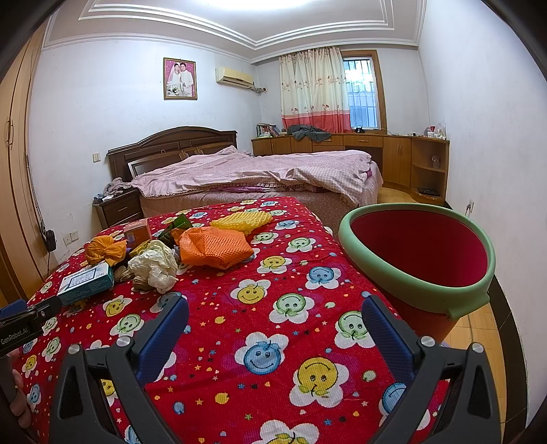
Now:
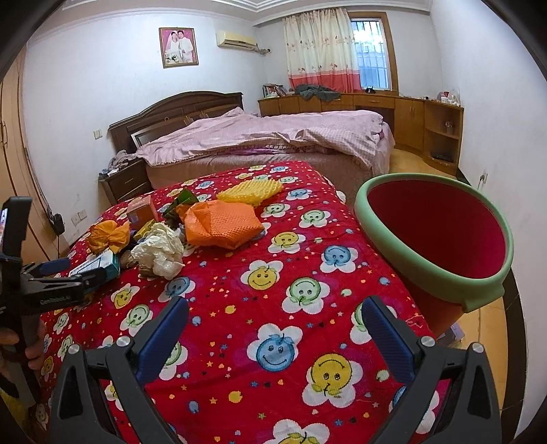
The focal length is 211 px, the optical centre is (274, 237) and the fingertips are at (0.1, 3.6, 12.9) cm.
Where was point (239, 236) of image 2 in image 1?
[231, 257]
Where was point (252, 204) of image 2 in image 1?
[243, 231]
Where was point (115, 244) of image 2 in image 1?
[111, 257]
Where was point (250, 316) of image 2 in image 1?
[239, 325]
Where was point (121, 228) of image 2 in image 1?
[119, 243]
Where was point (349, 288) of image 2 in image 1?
[332, 301]
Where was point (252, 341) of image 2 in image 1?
[240, 347]
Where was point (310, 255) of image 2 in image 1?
[296, 275]
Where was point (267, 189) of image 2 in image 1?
[257, 219]
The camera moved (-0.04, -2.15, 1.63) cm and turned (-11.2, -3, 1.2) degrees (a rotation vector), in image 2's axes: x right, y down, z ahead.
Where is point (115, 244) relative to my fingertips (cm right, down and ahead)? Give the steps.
In image 1: (111, 257)
Lens distortion: too large to triangulate
Depth: about 22.1 cm
Right of the camera: about -21.2 cm
Down from the camera: about 0.9 cm
From the fingertips = (right, down, depth) - fingertips = (-21.2, 0.9, 22.1) - (0.1, 3.6, 12.9) = (-21.3, -2.7, 9.2) cm
Would closing now pinch that exact spot? no
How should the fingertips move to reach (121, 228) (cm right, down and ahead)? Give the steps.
In image 1: (119, 243)
Lens distortion: too large to triangulate
Depth: about 23.1 cm
Right of the camera: about -20.8 cm
Down from the camera: about -1.3 cm
From the fingertips = (right, down, depth) - fingertips = (-20.8, -1.3, 23.1) - (0.1, 3.6, 12.9) = (-20.9, -4.9, 10.2) cm
Would closing now pinch that exact spot? no
